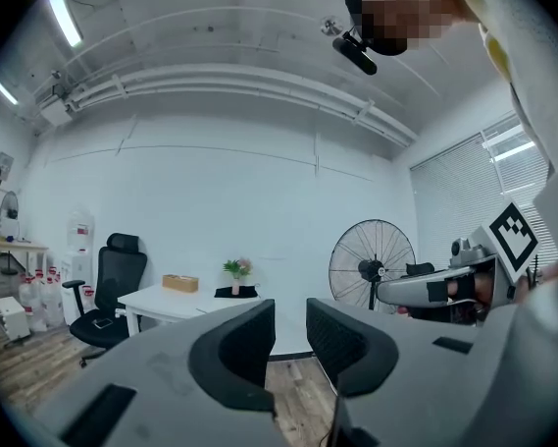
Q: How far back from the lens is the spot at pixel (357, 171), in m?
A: 1.70 m
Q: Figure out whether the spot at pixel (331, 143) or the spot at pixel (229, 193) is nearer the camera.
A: the spot at pixel (229, 193)
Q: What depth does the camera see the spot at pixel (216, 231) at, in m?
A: 1.29 m
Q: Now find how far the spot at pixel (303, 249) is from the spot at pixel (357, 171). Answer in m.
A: 1.23 m
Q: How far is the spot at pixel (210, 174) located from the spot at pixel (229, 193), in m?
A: 0.28 m
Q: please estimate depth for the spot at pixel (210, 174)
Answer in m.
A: 1.36 m
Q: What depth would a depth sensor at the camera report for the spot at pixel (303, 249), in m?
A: 1.40 m
